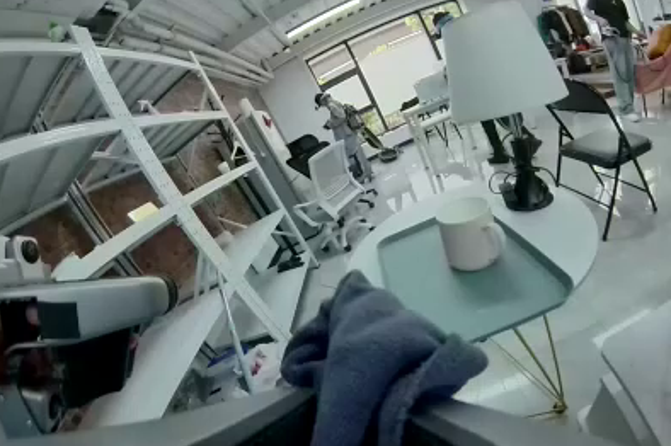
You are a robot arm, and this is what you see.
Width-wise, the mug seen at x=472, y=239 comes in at 83mm.
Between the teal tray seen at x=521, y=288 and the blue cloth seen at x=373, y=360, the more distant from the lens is the teal tray.
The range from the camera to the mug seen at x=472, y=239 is 336mm.
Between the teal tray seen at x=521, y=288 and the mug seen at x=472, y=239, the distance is 95mm.
